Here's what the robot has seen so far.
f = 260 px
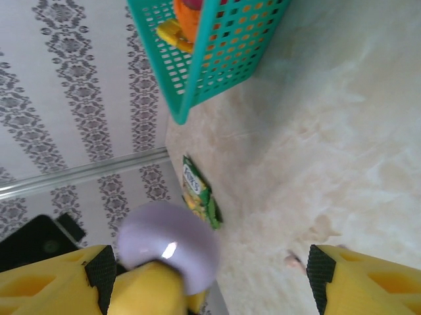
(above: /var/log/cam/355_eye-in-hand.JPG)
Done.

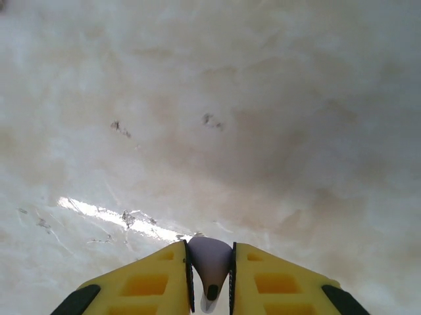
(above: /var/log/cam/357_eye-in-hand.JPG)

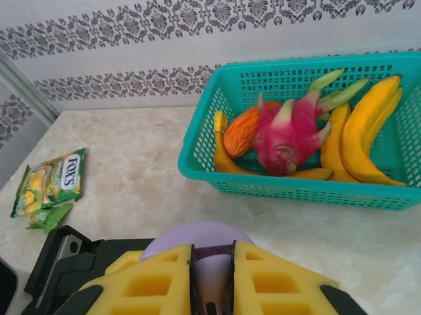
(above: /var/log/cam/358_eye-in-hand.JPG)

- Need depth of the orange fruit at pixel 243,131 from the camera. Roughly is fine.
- 45cm
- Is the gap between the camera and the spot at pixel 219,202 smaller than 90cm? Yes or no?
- yes
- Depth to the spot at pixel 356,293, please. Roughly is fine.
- 32cm
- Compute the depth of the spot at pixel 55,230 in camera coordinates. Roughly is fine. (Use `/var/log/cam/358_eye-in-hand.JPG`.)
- 14cm
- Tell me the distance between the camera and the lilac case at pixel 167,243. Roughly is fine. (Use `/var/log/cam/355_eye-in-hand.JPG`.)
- 10cm
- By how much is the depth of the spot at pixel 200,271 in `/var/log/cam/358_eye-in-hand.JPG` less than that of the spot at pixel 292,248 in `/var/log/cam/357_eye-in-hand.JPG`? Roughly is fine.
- 6cm
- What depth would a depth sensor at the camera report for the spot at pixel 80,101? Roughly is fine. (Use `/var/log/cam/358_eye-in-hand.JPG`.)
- 71cm
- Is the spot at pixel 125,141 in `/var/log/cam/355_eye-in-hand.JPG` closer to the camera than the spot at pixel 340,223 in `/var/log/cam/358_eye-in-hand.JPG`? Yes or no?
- no
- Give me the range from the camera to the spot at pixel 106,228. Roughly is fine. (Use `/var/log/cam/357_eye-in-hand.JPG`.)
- 16cm
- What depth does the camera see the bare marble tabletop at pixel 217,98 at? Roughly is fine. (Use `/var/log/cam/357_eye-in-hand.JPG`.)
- 14cm
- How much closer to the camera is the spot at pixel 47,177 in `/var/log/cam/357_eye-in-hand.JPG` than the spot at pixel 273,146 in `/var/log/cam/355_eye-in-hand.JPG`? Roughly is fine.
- 17cm
